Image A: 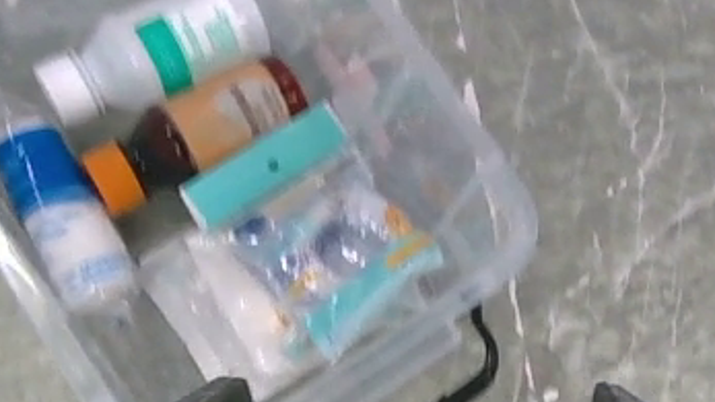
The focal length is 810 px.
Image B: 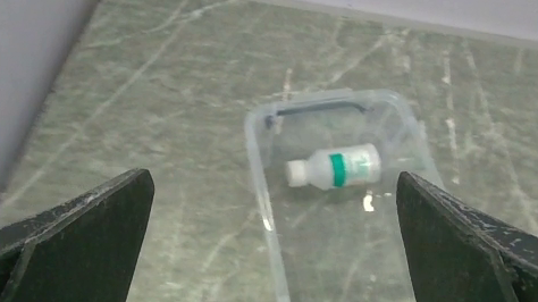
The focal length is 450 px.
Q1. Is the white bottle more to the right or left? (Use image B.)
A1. Right

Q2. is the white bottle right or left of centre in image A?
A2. Left

